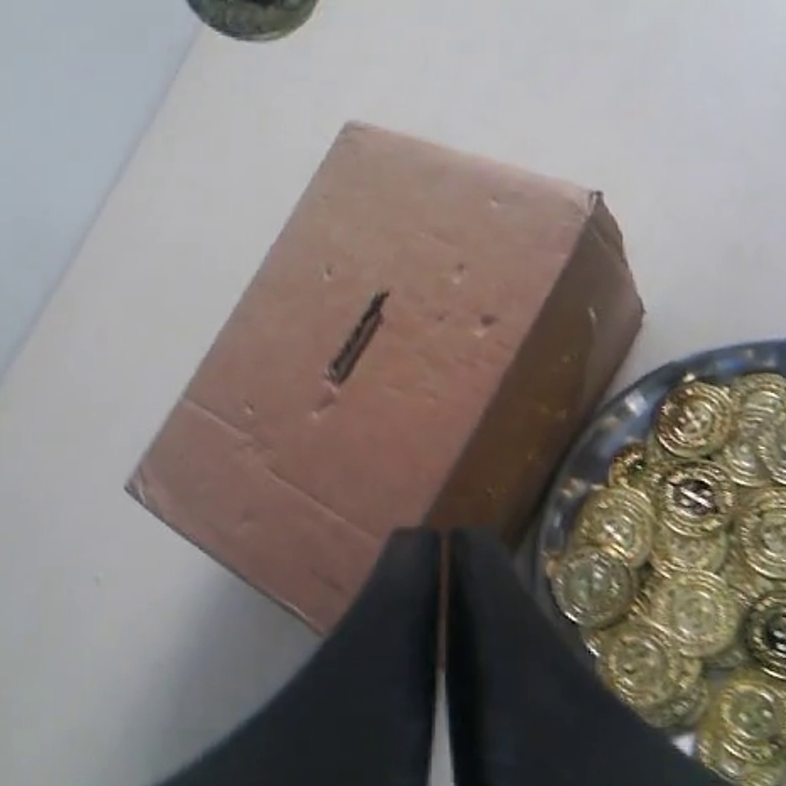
Could you estimate how far the box at pixel column 436, row 321 is from the camera (cm)? 32.5
In this image, is the box at pixel column 436, row 321 narrower than 35 centimetres? True or false? true
